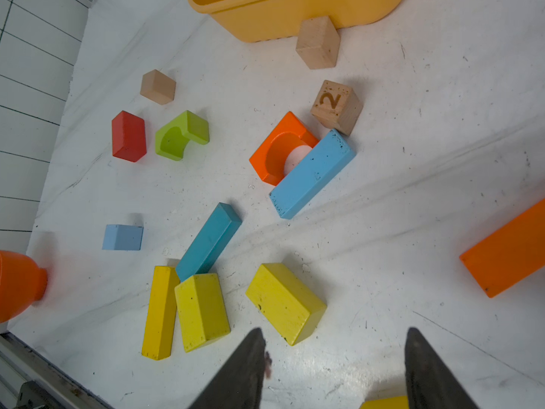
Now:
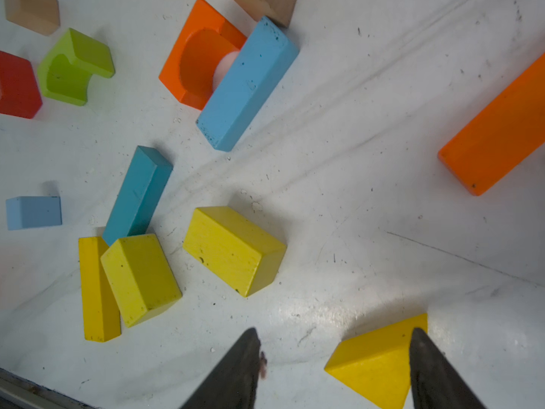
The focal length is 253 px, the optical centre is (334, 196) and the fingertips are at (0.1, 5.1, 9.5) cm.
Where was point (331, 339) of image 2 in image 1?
[355, 398]
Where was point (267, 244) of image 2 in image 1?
[313, 303]
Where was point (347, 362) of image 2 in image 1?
out of view
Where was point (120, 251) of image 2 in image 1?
[192, 286]
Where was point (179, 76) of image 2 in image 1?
[264, 163]
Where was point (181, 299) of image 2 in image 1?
[229, 335]
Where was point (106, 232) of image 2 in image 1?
[179, 266]
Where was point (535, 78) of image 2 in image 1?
[537, 215]
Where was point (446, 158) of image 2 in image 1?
[466, 262]
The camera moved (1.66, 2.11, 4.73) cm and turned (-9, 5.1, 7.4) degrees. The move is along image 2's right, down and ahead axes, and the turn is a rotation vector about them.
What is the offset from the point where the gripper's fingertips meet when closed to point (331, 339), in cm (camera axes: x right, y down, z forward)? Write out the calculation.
Same point in image 1: (355, 398)
Lens distortion: small
Without the rotation = (355, 398) rotated by (9, -5.1, -7.4) degrees = (352, 336)
Parallax in x = 352 - 331 = 21 px
Pixels from centre = 352 - 334 = 18 px
Depth = (focal length × move right - pixels from centre × move ahead) / parallax = (253 × 1.66 - 18 × 4.73) / 21 = (419.98 - 85.14) / 21 = 334.84 / 21 = 15.9 cm
Right of the camera ≈ -0.2 cm
Down from the camera ≈ 8.3 cm
From the fingertips = (right, down, depth) - fingertips = (-0.2, 8.3, 15.9) - (0.1, 5.1, 9.5) = (-0.3, 3.2, 6.4) cm
Between the fingers? no
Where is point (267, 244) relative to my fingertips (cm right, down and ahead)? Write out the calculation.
Same point in image 1: (313, 303)
Lens distortion: small
Without the rotation = (313, 303) rotated by (9, -5.1, -7.4) degrees = (303, 263)
Parallax in x = 303 - 267 = 36 px
Pixels from centre = 303 - 334 = -31 px
Depth = (focal length × move right - pixels from centre × move ahead) / parallax = (253 × 1.66 - (-31) × 4.73) / 36 = (419.98 - (-146.63)) / 36 = 566.61 / 36 = 15.7 cm
Right of the camera ≈ -4.1 cm
Down from the camera ≈ 2.8 cm
From the fingertips = (right, down, depth) - fingertips = (-4.1, 2.8, 15.7) - (0.1, 5.1, 9.5) = (-4.2, -2.3, 6.2) cm
Between the fingers? no
